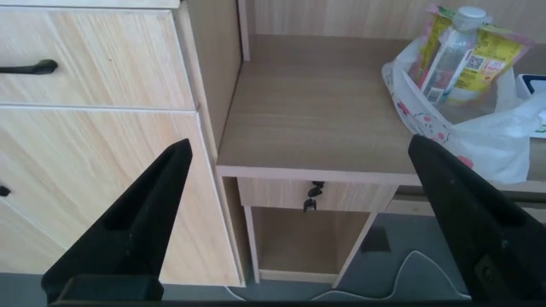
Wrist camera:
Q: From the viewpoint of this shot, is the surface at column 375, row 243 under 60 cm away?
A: no
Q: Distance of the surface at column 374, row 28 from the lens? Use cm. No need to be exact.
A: Maybe 68 cm.
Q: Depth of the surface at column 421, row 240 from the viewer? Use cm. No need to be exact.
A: About 110 cm.
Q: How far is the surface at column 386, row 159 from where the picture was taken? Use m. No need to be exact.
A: I'd say 0.46 m.
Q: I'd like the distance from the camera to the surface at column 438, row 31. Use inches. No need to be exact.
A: Estimated at 18 in.
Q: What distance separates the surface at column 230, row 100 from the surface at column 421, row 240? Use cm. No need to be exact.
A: Around 97 cm, point to point.
